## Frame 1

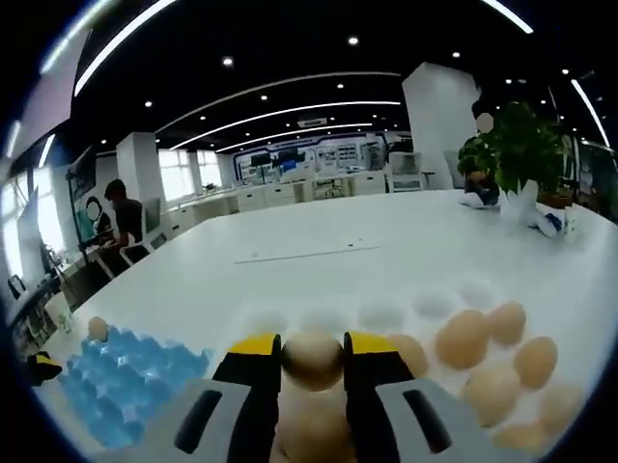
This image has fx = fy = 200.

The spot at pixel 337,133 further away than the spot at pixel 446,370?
yep
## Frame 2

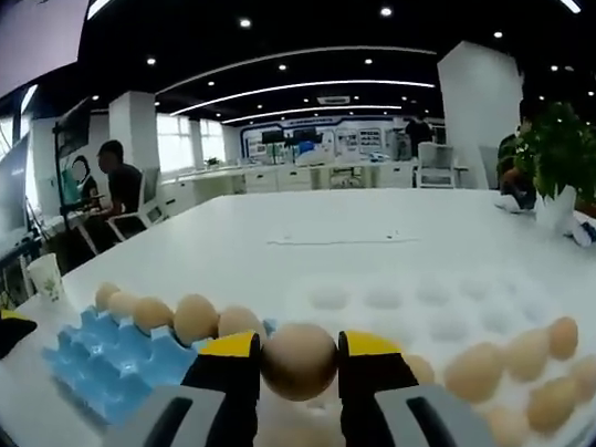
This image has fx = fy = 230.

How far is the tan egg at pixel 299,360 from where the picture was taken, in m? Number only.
0.09
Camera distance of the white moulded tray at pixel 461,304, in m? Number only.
0.18
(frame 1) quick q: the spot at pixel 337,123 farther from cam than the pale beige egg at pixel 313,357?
yep
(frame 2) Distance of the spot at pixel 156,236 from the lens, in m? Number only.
0.57
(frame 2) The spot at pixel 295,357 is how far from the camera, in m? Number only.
0.09
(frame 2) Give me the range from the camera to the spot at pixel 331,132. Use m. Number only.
5.35
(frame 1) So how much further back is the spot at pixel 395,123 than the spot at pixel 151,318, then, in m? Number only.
4.84
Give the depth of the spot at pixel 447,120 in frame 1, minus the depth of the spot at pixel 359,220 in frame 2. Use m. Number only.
1.63
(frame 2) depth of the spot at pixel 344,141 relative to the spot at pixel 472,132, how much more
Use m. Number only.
2.99
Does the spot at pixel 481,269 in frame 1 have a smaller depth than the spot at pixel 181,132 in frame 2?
yep
